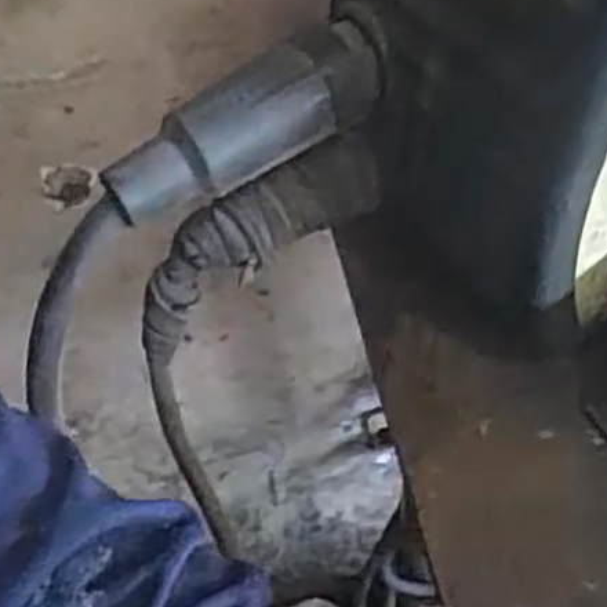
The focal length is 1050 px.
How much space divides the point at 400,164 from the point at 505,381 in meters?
0.096

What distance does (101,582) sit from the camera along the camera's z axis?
282 mm

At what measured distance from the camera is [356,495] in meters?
1.014

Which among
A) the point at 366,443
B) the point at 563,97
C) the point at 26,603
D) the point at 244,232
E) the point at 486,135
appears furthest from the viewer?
the point at 366,443

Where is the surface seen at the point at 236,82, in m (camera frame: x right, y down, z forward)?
(-0.023, -0.077, 0.372)

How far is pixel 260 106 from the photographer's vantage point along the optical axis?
369 millimetres

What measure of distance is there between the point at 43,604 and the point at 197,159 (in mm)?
156

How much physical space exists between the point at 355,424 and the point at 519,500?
1.820 feet

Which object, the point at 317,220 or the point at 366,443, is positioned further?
the point at 366,443

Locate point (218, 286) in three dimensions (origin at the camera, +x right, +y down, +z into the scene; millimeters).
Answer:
(-61, -12, 767)

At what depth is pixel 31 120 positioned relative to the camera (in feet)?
2.069

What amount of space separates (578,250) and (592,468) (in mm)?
87

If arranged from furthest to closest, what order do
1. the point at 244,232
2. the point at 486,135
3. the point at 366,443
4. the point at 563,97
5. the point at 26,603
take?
the point at 366,443 > the point at 244,232 > the point at 486,135 > the point at 563,97 > the point at 26,603

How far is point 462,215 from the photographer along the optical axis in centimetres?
40.1

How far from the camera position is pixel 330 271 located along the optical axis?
2.485 ft

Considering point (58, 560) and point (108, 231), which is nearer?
point (58, 560)

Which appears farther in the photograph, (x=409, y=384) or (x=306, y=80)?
(x=409, y=384)

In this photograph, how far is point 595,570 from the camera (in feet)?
1.195

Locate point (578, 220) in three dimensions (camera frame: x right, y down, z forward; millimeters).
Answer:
(92, -28, 350)

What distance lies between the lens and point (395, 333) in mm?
437

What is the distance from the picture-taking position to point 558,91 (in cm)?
33.5

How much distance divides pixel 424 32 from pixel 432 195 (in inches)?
2.53

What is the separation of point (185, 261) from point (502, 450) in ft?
0.472
